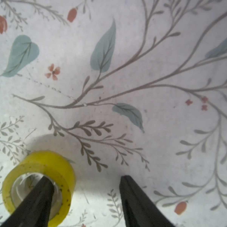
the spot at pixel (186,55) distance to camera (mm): 96
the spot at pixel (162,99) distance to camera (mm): 99
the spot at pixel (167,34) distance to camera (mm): 93
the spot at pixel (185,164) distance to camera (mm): 107
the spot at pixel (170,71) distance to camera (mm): 96
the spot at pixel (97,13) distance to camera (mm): 84
